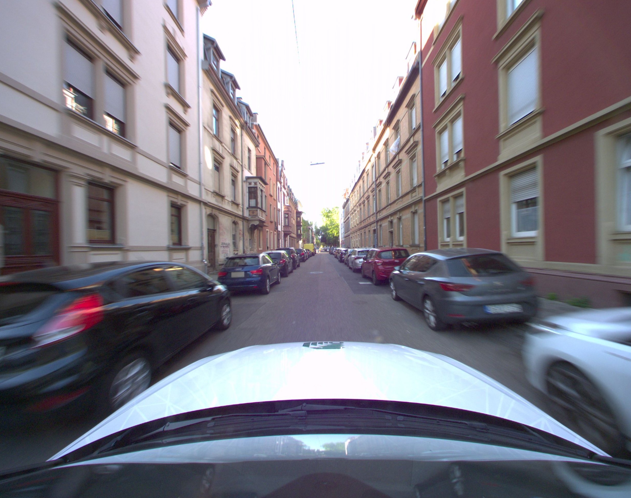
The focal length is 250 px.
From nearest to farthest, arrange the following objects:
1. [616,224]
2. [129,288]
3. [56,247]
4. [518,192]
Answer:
[129,288], [616,224], [56,247], [518,192]

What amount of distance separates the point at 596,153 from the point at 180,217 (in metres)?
13.7

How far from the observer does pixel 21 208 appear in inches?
216

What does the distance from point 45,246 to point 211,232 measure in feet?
28.7

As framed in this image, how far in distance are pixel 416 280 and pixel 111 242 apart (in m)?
8.74

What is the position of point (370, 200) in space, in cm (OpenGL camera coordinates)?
(647, 552, -2888)

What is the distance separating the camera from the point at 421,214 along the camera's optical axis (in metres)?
14.5

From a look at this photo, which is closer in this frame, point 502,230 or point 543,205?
point 543,205

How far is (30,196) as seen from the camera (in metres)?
5.62

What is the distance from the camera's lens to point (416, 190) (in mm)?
15024

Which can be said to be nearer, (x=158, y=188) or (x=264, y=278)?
(x=264, y=278)

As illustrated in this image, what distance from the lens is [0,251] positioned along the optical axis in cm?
490

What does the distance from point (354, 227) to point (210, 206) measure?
31976mm

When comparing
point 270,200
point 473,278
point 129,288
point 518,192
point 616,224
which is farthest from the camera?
point 270,200

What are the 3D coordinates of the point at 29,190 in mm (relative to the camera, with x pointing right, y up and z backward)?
(-7125, 1444, -6351)

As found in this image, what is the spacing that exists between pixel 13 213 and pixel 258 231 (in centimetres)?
1949

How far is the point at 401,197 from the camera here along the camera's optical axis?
17.8m

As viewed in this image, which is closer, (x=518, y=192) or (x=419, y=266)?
(x=419, y=266)

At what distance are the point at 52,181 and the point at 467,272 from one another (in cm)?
965

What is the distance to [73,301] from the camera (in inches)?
90.2

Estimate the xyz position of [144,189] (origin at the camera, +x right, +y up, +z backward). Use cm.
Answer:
(-603, 208, -892)

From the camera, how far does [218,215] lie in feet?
49.7

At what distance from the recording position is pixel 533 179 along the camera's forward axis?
22.6ft
